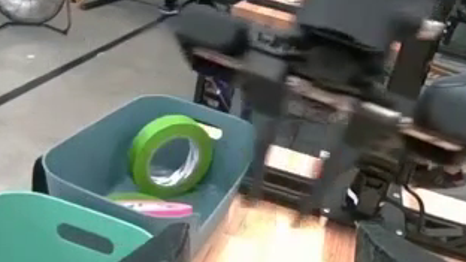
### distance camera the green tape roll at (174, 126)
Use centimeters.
Estimated at 63.6 centimeters.

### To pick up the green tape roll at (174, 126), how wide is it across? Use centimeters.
Around 11.8 centimeters across.

